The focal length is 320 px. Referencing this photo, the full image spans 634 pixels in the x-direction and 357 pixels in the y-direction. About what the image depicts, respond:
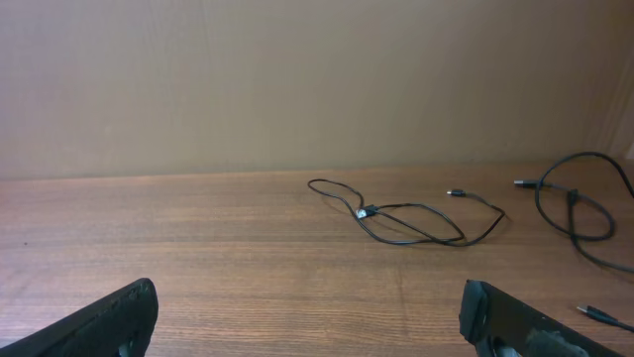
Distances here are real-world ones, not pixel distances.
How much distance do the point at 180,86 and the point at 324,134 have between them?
0.931ft

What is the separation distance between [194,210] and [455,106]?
493 millimetres

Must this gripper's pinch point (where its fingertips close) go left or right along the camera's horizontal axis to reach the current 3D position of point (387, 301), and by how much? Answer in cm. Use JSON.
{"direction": "right", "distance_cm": 7.5}

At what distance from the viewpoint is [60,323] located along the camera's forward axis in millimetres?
65

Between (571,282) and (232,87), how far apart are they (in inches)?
22.29

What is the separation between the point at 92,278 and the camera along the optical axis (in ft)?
1.266

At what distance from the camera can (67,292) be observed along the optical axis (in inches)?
14.46

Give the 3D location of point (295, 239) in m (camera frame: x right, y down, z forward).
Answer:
(-0.024, 0.083, 0.431)

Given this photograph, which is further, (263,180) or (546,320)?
(263,180)

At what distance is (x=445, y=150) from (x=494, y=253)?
11.30 inches

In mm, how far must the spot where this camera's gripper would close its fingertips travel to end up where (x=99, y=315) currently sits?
53

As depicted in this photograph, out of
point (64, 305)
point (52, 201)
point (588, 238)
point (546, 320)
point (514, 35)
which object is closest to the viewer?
point (546, 320)

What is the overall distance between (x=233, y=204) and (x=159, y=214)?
0.117 m

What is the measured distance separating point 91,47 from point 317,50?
16.07 inches

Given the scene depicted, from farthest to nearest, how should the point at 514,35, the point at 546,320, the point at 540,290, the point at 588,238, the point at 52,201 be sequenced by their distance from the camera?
the point at 52,201
the point at 514,35
the point at 588,238
the point at 540,290
the point at 546,320

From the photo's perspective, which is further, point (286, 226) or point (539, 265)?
point (286, 226)

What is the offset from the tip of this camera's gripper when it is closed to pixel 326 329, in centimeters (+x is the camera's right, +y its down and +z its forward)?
(1.2, 10.8, 20.6)

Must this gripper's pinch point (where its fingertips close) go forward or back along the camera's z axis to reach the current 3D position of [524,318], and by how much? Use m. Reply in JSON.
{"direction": "back", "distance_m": 0.024}

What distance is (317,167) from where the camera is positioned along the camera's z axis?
65.5 cm

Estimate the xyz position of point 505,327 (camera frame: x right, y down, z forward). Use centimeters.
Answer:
(4.7, 3.6, 7.7)

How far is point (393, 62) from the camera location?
56.1 cm

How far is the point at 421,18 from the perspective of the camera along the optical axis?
527 mm

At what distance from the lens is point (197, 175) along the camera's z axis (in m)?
0.651

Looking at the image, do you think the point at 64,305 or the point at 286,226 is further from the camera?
the point at 286,226

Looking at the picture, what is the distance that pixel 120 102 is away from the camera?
2.027 feet

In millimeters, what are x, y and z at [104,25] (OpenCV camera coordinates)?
(-366, -267, 557)

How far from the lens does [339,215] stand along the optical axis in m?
0.478
